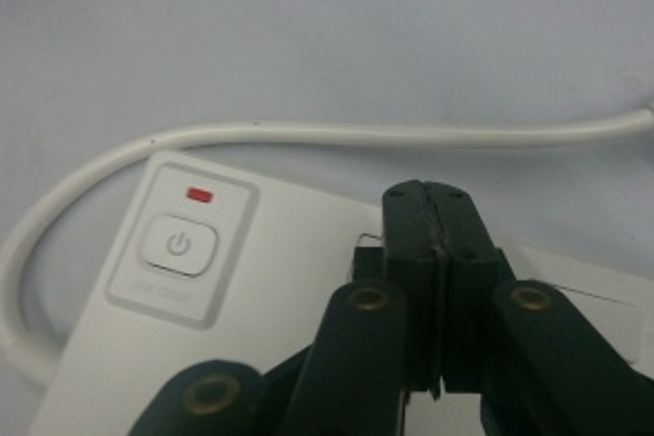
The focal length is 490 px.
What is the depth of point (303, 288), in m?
0.122
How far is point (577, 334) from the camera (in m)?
0.063
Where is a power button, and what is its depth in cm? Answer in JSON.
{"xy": [179, 248], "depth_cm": 12.3}
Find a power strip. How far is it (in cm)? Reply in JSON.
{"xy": [228, 263], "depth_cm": 12.3}
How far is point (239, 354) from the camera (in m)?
0.118
